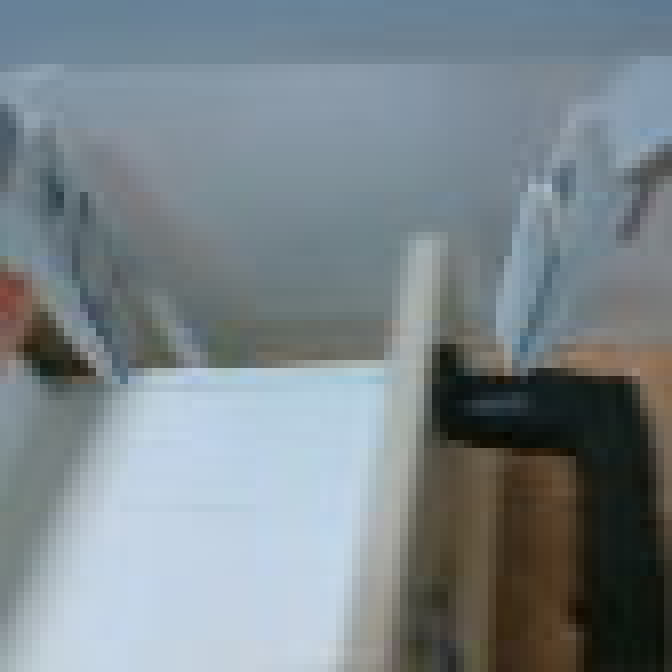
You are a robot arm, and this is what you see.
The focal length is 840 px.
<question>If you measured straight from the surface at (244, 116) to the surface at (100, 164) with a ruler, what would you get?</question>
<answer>97 mm</answer>
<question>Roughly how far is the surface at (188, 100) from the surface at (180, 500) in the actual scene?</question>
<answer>209 mm</answer>
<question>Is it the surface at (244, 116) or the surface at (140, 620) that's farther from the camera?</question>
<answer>the surface at (244, 116)</answer>
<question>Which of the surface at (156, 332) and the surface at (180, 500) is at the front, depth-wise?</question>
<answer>the surface at (180, 500)</answer>
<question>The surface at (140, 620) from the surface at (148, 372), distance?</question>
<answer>148 mm</answer>
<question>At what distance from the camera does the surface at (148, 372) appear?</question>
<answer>467 mm</answer>
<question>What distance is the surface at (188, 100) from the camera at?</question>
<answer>448 mm</answer>
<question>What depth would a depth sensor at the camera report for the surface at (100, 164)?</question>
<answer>489 mm</answer>
